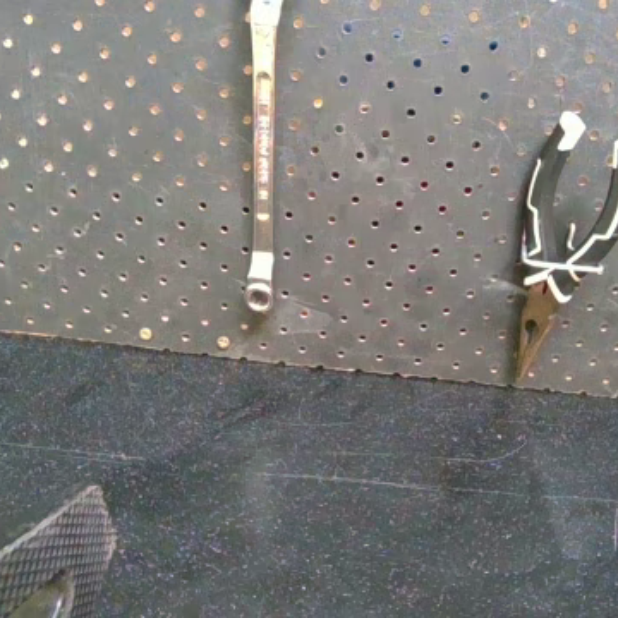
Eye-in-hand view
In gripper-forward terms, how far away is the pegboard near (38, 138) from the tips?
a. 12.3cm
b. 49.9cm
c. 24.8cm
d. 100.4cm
c
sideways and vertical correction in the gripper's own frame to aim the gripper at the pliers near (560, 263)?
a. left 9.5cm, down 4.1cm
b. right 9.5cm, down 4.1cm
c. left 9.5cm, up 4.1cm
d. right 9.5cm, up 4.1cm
b
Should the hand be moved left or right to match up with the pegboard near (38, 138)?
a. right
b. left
b
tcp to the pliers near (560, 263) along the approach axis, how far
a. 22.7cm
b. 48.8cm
a
